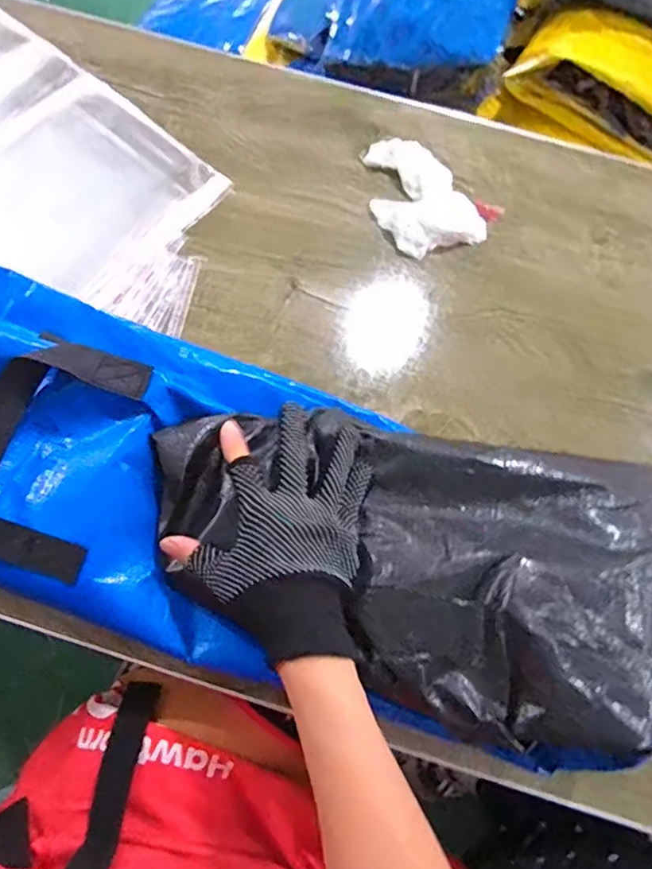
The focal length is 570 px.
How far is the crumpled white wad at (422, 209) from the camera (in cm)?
54.4
